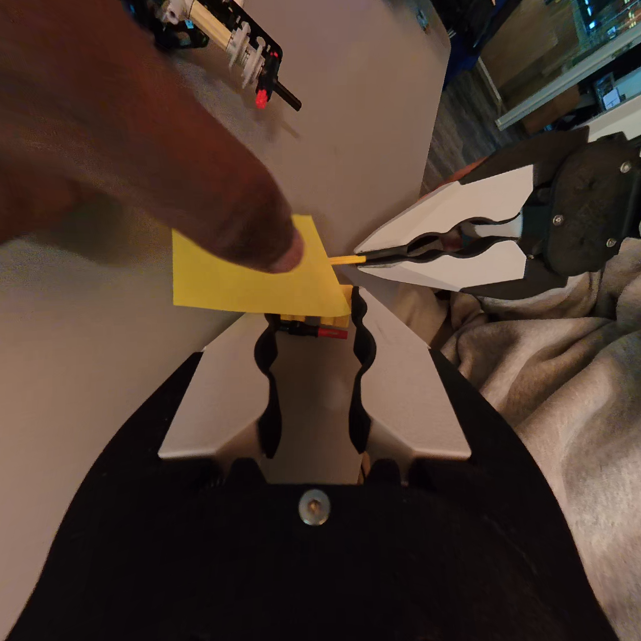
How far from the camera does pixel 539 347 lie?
0.691 feet

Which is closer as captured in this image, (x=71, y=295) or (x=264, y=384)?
(x=264, y=384)

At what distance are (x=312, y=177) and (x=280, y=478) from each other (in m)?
0.19

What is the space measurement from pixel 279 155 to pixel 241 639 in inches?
8.14

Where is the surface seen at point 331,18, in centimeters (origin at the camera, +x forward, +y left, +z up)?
(24.0, -0.9, 26.4)

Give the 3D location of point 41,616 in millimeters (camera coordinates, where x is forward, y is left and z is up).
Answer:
(41, 42, -45)

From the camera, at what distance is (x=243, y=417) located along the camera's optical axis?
7.0cm

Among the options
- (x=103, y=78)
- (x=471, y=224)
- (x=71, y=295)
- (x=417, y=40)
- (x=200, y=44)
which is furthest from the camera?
(x=417, y=40)

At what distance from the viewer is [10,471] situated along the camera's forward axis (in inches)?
3.39

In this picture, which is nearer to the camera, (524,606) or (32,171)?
(524,606)

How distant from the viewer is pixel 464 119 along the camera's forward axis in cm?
248.3

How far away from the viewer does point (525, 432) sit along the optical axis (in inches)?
6.62

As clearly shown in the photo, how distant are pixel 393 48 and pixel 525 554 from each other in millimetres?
430

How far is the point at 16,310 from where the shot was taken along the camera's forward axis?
0.09 meters

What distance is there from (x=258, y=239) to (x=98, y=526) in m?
0.07

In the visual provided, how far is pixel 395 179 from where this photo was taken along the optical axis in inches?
10.18

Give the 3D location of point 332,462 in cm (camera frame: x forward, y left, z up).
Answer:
(16.0, -0.7, -8.4)

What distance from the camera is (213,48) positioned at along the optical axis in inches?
6.34

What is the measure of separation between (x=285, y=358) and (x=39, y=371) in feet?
0.32

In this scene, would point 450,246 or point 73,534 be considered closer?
point 73,534

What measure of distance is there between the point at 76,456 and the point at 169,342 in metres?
0.05

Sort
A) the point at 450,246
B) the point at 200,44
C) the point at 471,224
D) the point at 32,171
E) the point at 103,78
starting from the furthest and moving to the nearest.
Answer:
the point at 450,246 → the point at 471,224 → the point at 200,44 → the point at 32,171 → the point at 103,78

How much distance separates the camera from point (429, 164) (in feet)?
6.17
